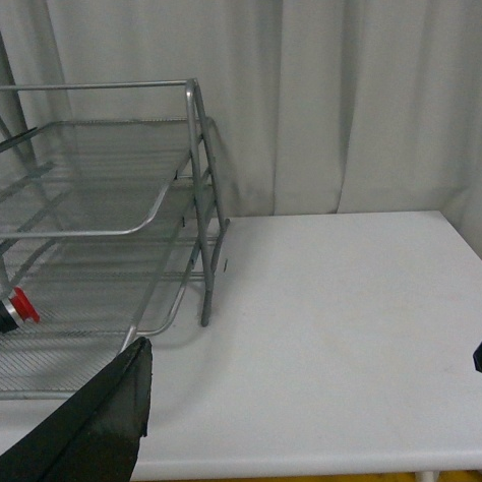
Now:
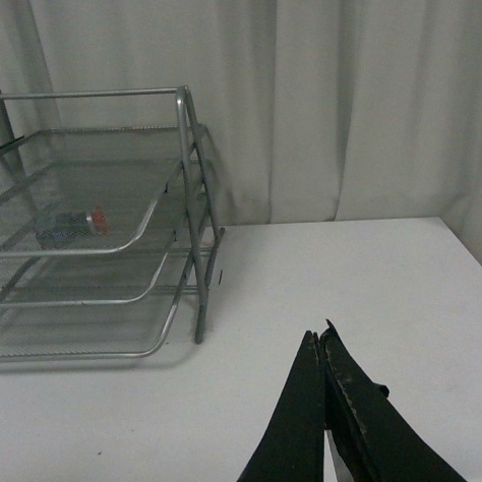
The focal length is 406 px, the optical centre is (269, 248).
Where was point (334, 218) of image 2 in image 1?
[336, 210]
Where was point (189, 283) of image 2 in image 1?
[196, 269]
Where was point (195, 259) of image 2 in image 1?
[202, 246]
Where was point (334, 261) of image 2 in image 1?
[335, 251]
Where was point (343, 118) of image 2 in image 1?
[346, 112]
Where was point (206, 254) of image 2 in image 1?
[212, 243]
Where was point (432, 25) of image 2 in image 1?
[433, 23]
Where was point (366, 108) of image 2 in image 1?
[368, 102]
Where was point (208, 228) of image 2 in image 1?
[214, 219]
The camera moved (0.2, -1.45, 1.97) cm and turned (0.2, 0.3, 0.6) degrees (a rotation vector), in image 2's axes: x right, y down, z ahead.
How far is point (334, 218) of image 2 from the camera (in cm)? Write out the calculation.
In image 1: (336, 210)
Lens distortion: small
Corrected for the turn = (336, 210) rotated by (-0.2, -0.3, -0.6) degrees = (333, 211)
Disparity in y = 211 - 218 = -7 px, too small to triangulate
Estimated depth ≈ 73.6 cm
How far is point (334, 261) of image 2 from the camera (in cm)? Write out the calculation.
In image 1: (335, 251)
Lens distortion: small
Corrected for the turn = (335, 251) rotated by (-0.2, -0.3, -0.6) degrees = (333, 252)
Disparity in y = 252 - 261 = -9 px, too small to triangulate
Estimated depth ≈ 62.6 cm
